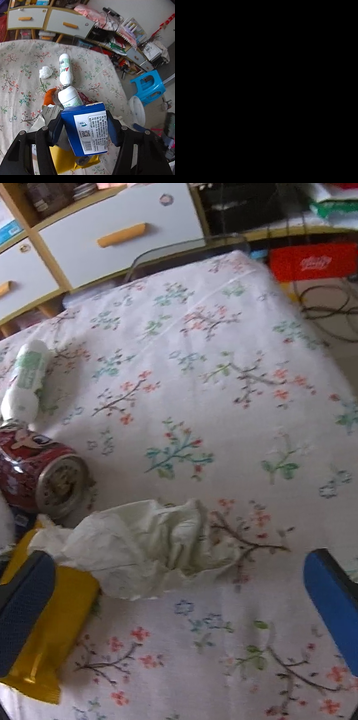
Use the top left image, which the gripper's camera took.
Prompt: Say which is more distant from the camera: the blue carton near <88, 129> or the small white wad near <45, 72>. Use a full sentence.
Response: Of the pair the blue carton near <88, 129> and the small white wad near <45, 72>, the one farther out is the small white wad.

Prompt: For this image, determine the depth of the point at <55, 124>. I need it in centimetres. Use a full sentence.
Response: The point at <55, 124> is at a depth of 7.3 cm.

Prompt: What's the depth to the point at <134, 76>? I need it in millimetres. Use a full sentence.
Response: The point at <134, 76> appears at a camera distance of 1300 mm.

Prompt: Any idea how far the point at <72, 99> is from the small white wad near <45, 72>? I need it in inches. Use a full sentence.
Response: Going straight from the point at <72, 99> to the small white wad near <45, 72> covers 4.6 in.

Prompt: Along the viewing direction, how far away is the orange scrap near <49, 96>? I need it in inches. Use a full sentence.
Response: The distance between the lens and the orange scrap near <49, 96> is 6.5 in.

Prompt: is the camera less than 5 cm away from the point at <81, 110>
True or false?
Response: false

